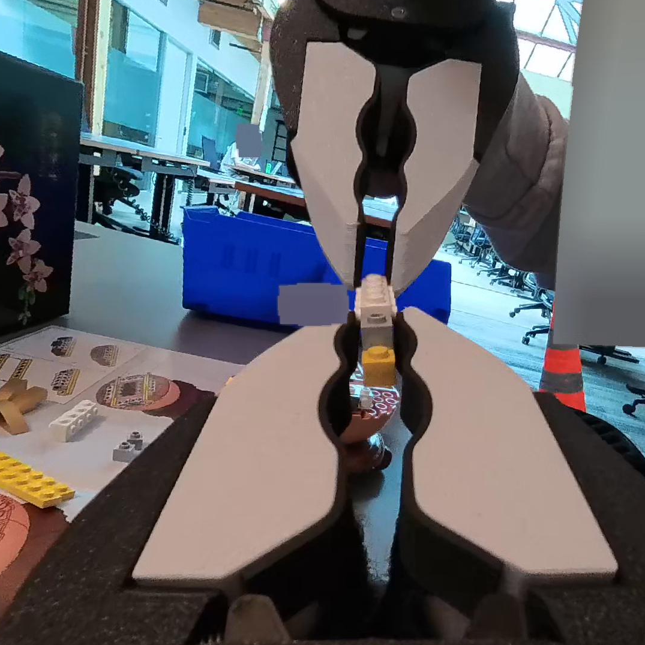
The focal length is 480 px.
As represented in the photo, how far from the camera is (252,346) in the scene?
0.48m

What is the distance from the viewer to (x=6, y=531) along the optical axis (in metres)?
0.20

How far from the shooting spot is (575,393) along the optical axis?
1.31m

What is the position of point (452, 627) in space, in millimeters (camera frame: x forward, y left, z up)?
(183, -53, -123)

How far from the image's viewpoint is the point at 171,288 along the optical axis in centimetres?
63.2

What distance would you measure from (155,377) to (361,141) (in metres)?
0.26

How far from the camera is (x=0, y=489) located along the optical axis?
0.22 meters

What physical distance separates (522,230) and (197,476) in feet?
1.02

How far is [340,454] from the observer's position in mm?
81

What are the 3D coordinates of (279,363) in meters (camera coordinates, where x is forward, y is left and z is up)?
(0.105, 0.008, -0.009)

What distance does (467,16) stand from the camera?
0.18 m

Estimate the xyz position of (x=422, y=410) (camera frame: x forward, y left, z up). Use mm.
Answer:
(95, -21, -18)

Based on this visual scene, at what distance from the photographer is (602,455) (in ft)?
0.24

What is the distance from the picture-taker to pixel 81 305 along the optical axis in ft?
1.62
